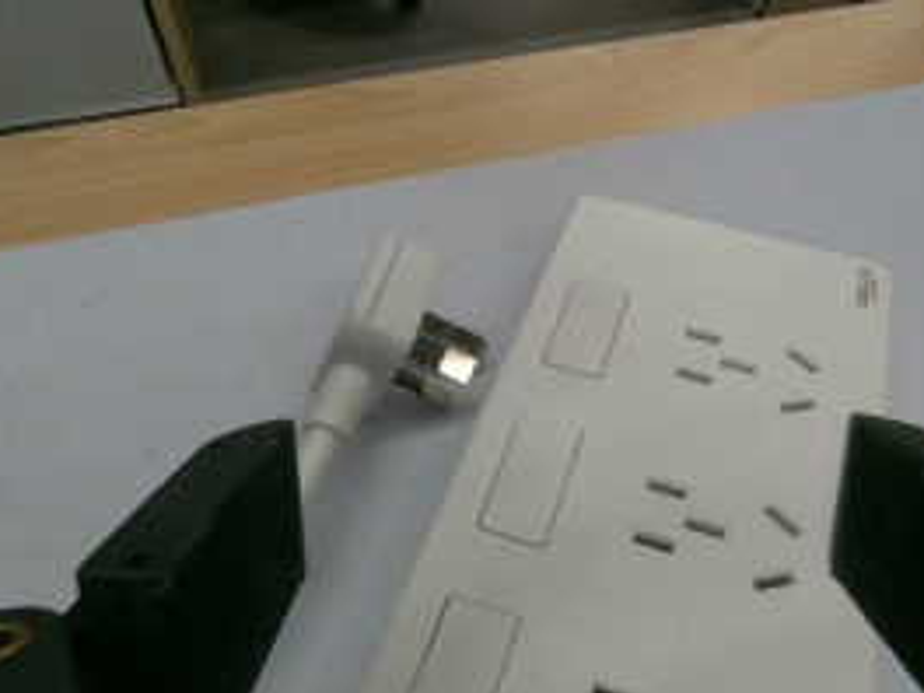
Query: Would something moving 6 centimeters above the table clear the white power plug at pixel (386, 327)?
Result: Yes.
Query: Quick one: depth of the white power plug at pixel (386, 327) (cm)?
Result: About 17.0 centimeters.
